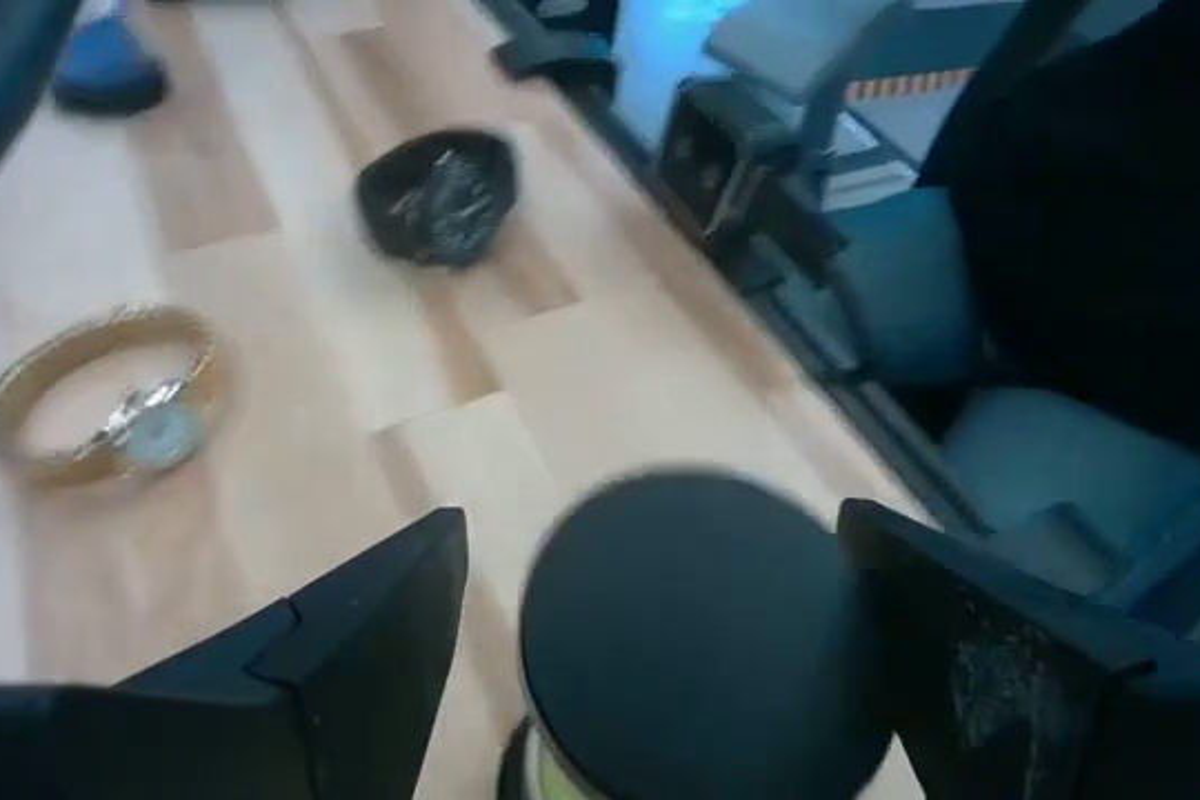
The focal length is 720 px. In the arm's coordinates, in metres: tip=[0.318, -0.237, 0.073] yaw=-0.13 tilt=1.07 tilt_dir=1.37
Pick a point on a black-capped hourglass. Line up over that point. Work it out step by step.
Black-capped hourglass: at (690, 647)
Where the gripper would land: (660, 532)
Offset right in the image ≈ -0.001 m
Offset up in the image ≈ -0.025 m
Image right, in the arm's axes = (cos(yaw), sin(yaw)) = (cos(-0.13), sin(-0.13)) = (0.992, -0.130)
Image up, in the arm's axes = (-sin(yaw), cos(yaw)) = (0.130, 0.992)
Move = offset right × image right + offset up × image up = -0.001 × (0.992, -0.130) + (-0.025) × (0.130, 0.992) = (-0.004, -0.025) m
Goal = tip + move = (0.318, -0.237) + (-0.004, -0.025) = (0.314, -0.262) m
Distance to move = √((-0.004)² + (-0.025)²) = 0.025 m
Lined up before moving (within 0.02 m)? 0.025 ≥ 0.02, so no
